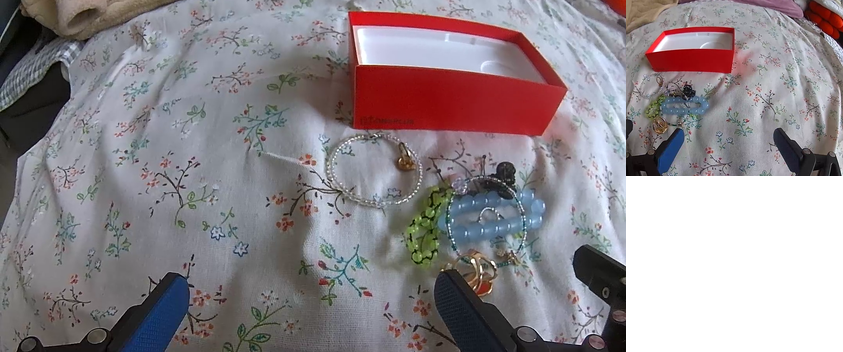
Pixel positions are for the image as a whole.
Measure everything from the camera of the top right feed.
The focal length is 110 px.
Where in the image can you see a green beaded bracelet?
[654, 107]

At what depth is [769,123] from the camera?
16.1 centimetres

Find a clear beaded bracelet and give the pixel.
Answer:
[651,85]

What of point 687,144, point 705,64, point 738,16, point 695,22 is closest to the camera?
point 687,144

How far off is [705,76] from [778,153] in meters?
0.187

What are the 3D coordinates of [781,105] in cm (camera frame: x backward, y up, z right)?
(-18.0, -3.1, 8.6)

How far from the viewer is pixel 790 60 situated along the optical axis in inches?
9.98

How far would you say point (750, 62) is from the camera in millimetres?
229

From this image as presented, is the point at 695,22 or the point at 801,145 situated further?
the point at 695,22

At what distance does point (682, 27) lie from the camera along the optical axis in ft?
0.988

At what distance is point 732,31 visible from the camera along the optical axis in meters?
0.219

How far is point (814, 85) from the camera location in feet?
0.708

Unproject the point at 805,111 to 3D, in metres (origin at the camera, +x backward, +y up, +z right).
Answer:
(-0.178, -0.043, 0.148)

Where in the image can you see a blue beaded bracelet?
(683, 105)

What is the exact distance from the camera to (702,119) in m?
0.157

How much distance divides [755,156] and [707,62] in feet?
0.578

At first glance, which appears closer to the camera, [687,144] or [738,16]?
[687,144]

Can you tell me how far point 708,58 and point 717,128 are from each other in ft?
0.389

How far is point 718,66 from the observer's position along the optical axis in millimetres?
194

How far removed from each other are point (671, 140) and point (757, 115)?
13.4 centimetres
